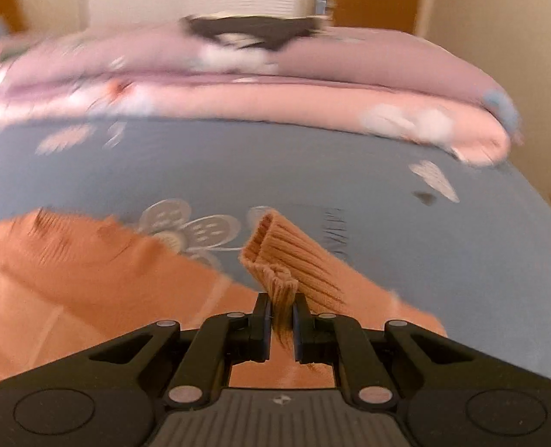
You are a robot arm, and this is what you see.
Estimate the real-world distance between the spot at [517, 214] and the spot at [96, 295].
28 inches
Guess how far the spot at [310, 344] is from the lens.
3 inches
Of the spot at [155, 195] and the spot at [333, 395], which sits deeper in the scene?
the spot at [155, 195]
